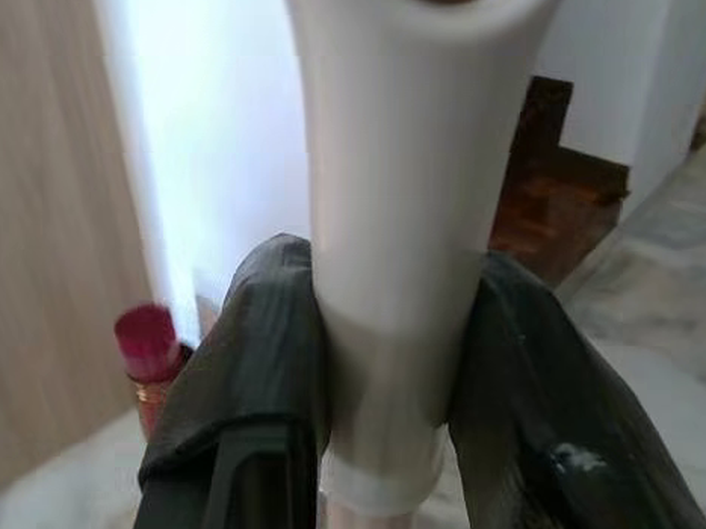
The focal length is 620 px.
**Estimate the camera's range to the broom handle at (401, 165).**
Maybe 0.061 m.

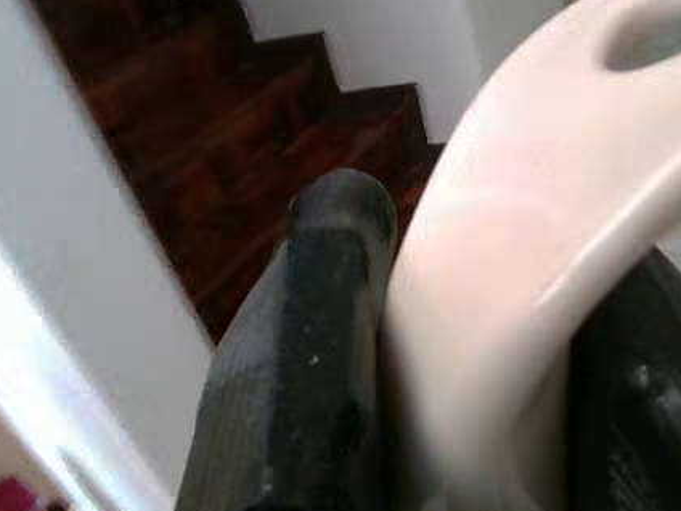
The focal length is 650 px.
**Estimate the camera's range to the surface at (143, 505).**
Maybe 0.922 m.

